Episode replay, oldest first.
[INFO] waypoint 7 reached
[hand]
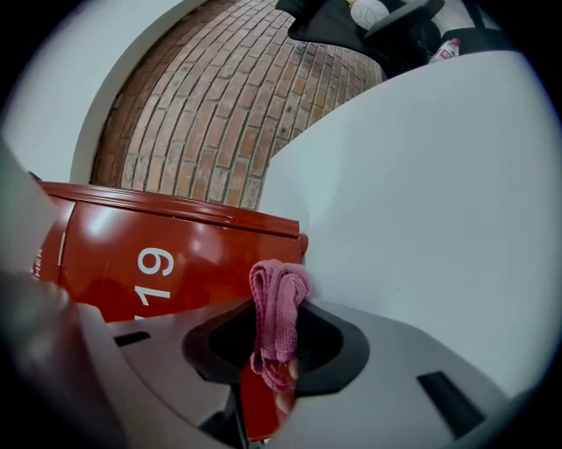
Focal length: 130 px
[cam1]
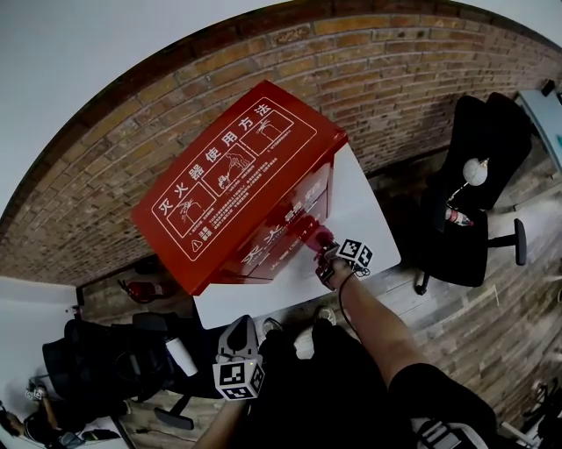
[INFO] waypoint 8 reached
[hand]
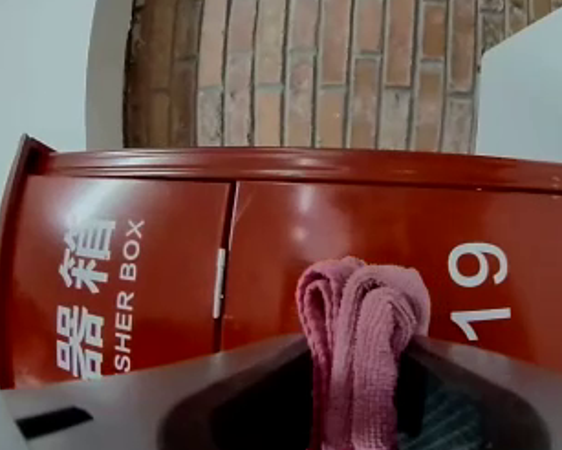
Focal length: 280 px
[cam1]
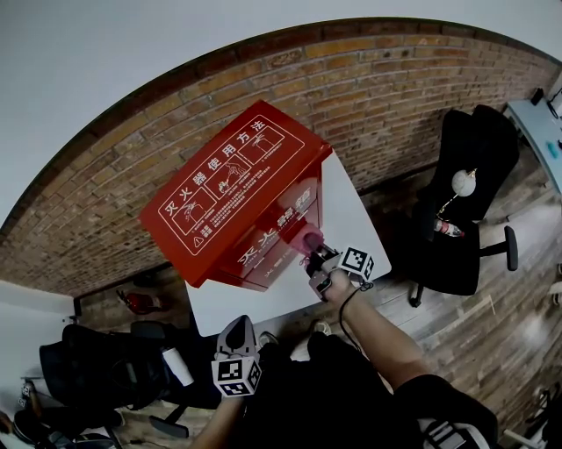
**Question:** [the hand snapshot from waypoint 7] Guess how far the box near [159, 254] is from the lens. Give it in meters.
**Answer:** 0.095

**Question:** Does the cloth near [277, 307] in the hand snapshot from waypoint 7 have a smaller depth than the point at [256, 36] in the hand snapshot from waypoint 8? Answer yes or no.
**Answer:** yes

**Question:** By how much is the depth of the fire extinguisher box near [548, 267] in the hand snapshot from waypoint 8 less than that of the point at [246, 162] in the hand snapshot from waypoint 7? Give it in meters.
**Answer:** 0.327

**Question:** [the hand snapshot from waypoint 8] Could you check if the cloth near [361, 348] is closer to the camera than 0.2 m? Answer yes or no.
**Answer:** yes

